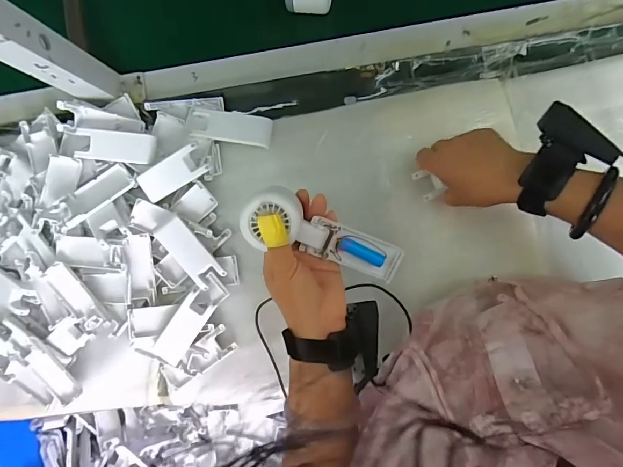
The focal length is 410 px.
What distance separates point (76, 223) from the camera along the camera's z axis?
1.655ft

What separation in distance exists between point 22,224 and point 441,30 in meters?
0.60

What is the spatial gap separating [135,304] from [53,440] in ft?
1.19

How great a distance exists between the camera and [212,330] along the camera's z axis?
52.9 centimetres

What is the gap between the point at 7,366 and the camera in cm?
55.3

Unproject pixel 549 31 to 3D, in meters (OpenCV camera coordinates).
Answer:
(0.293, -0.249, 0.502)

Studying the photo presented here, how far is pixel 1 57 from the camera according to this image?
41.0cm

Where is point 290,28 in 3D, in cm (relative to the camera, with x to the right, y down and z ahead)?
(-3.0, -29.9, 59.4)

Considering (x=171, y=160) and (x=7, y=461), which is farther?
(x=7, y=461)

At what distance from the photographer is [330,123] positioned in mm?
538

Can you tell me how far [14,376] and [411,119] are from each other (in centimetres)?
64.0

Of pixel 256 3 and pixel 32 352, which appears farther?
pixel 256 3

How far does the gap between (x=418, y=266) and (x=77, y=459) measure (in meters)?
0.66

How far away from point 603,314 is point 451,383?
0.11 meters

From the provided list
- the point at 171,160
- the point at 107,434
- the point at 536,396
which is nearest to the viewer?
the point at 536,396

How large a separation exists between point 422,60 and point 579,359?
1.334 ft

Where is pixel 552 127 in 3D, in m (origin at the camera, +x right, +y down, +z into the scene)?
(0.222, -0.098, 0.375)

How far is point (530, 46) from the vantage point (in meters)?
0.51

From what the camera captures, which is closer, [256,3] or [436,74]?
[436,74]

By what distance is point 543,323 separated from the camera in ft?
0.93

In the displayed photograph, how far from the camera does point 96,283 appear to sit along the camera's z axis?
20.85 inches

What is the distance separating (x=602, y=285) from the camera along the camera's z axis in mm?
304

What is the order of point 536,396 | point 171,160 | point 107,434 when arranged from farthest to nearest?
point 107,434, point 171,160, point 536,396
